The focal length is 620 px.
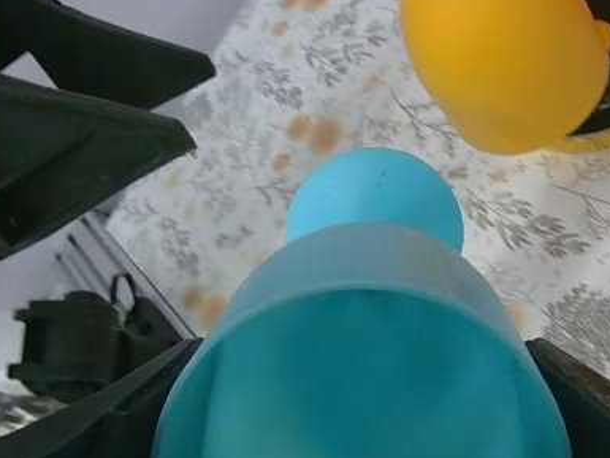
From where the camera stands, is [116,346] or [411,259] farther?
[116,346]

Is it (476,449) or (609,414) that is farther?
(476,449)

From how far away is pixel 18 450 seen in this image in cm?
8.4

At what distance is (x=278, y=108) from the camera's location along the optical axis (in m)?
0.66

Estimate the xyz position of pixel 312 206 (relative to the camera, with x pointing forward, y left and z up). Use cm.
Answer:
(24.8, -0.4, 0.9)

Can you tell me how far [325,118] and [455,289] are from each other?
0.52 metres

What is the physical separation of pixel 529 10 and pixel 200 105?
55.5cm

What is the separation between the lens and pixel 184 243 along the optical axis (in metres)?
0.68

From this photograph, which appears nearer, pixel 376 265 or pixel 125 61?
pixel 376 265

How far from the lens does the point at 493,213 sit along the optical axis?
458mm

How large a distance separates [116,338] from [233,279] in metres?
0.12

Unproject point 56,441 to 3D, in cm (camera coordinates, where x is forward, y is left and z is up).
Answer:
(8.6, 3.4, -2.9)

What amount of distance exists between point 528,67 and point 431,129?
0.27m

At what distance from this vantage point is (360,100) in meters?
0.59

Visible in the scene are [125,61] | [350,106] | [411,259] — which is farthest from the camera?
[350,106]

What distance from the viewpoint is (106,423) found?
9.4cm

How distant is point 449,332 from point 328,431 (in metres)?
0.03

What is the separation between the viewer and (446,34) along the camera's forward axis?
0.25 m

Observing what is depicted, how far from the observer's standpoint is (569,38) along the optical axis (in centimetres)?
25.4

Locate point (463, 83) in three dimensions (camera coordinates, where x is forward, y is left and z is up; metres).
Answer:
(0.260, -0.067, 0.061)

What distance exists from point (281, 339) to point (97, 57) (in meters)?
0.24

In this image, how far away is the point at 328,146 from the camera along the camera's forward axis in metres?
0.59

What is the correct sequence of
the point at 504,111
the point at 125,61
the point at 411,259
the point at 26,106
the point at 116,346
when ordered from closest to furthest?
the point at 411,259 → the point at 26,106 → the point at 504,111 → the point at 125,61 → the point at 116,346
